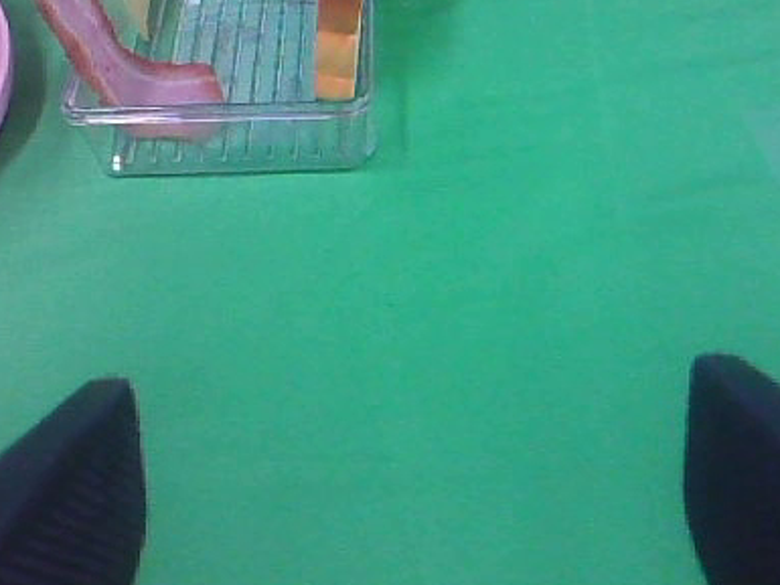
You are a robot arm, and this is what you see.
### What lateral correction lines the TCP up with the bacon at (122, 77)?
4.9 in to the left

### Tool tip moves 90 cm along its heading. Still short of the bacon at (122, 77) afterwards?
no

